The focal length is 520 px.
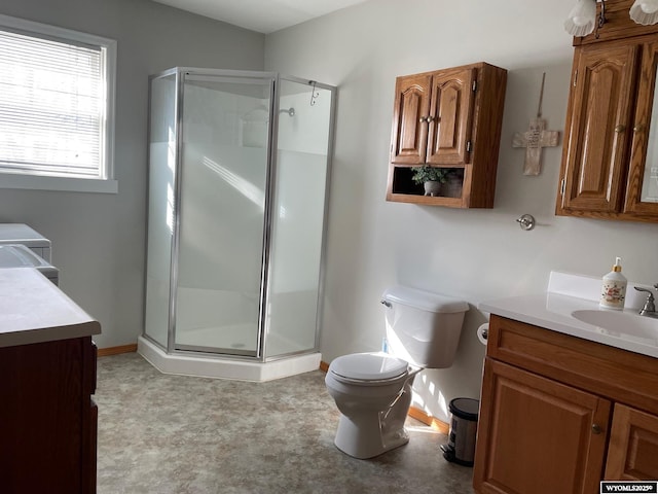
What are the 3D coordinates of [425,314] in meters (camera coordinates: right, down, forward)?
(0.49, 0.34, 2.61)

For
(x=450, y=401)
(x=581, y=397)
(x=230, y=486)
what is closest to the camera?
(x=581, y=397)

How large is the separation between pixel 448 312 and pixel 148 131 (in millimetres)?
2416

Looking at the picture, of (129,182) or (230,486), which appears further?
(129,182)

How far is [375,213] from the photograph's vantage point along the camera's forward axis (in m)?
3.21

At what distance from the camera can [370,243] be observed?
325 cm

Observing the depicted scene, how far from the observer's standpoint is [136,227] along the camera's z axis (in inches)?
144

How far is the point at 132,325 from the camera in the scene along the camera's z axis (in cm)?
373

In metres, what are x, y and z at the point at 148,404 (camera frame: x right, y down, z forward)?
(-1.01, 0.89, 2.90)

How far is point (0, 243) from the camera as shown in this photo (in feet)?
7.97

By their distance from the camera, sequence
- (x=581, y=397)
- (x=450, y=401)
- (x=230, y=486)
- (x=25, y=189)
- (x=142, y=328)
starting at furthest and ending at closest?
(x=142, y=328)
(x=25, y=189)
(x=450, y=401)
(x=230, y=486)
(x=581, y=397)

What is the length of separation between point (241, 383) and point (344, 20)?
2448mm

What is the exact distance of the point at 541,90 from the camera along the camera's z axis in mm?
2365

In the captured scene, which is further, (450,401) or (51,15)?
(51,15)

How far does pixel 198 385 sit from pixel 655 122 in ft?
8.98

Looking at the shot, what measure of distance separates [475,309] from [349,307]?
979 mm

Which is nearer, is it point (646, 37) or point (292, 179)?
point (646, 37)

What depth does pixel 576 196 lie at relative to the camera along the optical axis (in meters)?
2.10

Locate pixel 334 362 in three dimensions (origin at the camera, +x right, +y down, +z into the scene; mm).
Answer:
(28, 575, 2562)

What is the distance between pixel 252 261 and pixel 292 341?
2.04 ft

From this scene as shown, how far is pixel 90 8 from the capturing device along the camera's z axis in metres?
3.30

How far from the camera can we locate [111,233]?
11.6ft

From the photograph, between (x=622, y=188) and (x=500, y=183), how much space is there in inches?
25.0
